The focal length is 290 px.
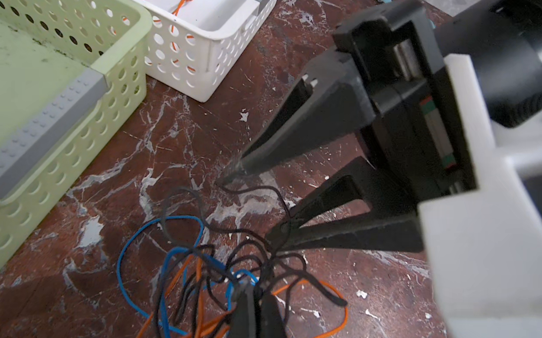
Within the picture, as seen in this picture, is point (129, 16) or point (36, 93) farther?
point (36, 93)

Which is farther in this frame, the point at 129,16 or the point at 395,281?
the point at 395,281

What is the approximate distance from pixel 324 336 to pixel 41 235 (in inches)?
8.14

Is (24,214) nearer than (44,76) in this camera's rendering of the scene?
Yes

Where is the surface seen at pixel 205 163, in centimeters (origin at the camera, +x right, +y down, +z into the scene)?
(-5.8, -0.5, 25.1)

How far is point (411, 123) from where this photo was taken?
0.11m

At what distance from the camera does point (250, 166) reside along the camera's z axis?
5.25 inches

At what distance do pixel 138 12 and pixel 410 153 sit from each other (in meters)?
0.20

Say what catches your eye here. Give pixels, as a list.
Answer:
- cables [204,291]

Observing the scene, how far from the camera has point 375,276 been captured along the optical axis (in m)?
0.25

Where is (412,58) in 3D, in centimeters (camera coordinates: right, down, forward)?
(5.2, -3.9, 10.7)

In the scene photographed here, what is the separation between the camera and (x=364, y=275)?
0.24 m

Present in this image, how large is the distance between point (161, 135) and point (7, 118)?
117mm

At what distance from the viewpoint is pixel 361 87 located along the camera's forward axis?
107 mm

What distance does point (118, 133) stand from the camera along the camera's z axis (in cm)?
24.2

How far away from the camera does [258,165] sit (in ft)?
0.43

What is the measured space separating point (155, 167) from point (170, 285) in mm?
88

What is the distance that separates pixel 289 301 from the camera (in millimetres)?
220
